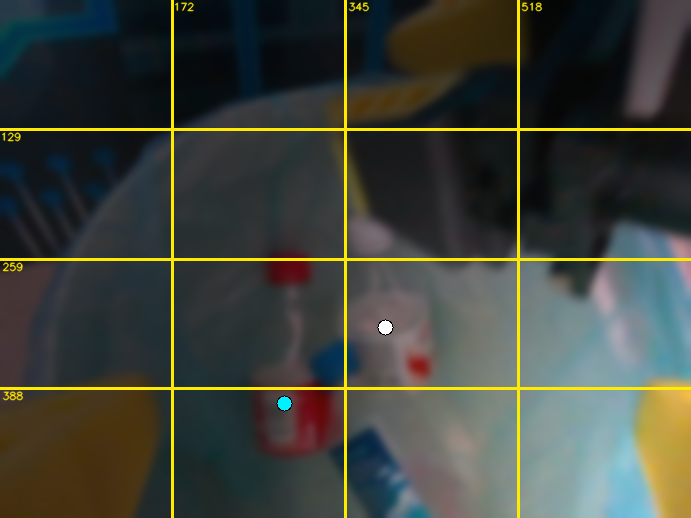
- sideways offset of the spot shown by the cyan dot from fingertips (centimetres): left by 7.0
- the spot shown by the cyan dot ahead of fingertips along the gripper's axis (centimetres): 18.2
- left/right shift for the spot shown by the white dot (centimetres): left by 0.6
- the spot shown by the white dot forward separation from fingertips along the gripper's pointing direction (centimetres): 22.6
